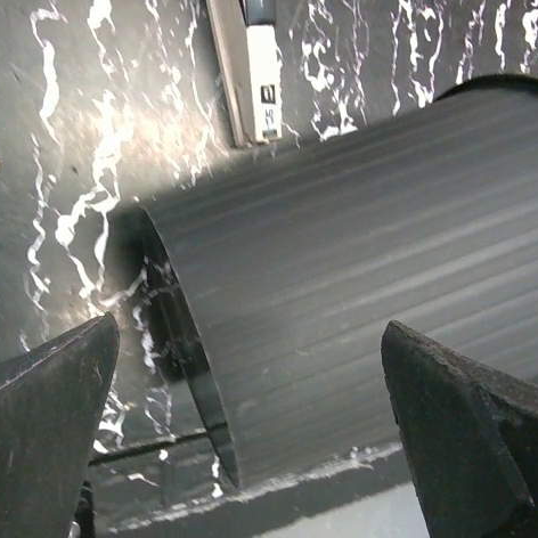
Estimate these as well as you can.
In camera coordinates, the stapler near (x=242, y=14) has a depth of 31.4 cm.
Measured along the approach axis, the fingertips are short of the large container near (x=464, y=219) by 9.2 cm.
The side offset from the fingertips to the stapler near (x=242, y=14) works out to 0.8 cm to the left.
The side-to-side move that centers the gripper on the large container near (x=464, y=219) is 11.4 cm to the right.
